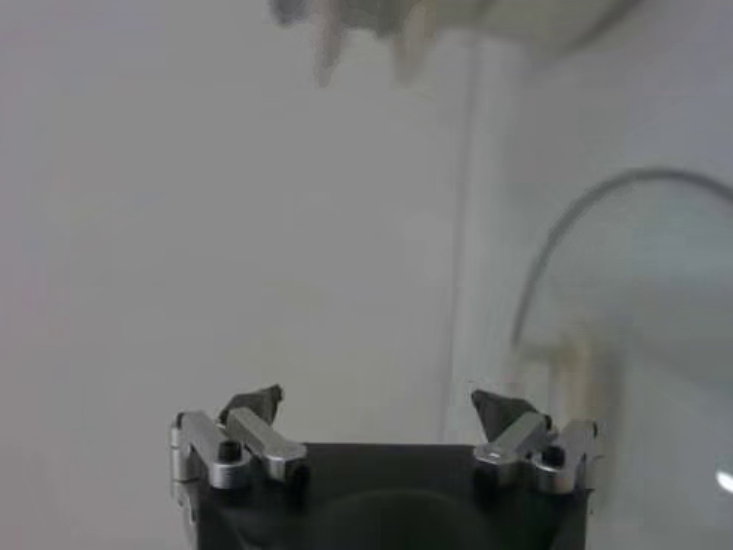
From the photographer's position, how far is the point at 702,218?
22.5 centimetres

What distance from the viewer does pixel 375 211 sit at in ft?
1.985

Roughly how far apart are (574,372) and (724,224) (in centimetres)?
9.8

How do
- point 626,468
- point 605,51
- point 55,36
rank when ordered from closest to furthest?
point 626,468, point 605,51, point 55,36

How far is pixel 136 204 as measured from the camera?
58.3 cm

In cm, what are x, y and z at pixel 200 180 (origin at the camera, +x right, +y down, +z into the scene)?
(-20.0, -11.4, 58.7)

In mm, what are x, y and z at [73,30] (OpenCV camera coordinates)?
(-337, -280, 555)

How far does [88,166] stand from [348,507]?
57.8cm

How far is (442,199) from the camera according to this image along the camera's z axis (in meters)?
0.610

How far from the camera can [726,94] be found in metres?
0.218

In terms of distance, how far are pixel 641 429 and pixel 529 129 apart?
27.2 cm

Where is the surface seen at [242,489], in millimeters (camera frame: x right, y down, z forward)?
(-37, 63, 143)

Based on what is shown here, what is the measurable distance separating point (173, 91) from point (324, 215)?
0.750 feet

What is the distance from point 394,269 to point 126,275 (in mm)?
328

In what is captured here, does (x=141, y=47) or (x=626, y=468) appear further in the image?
(x=141, y=47)

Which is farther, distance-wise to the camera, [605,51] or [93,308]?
[93,308]

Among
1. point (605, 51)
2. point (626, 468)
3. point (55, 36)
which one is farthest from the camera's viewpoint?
point (55, 36)

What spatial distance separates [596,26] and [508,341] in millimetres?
254

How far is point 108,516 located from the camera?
2.013ft

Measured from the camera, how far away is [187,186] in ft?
1.923

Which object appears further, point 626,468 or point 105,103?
point 105,103

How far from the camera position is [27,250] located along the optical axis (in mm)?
576

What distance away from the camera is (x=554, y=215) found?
1.220 feet
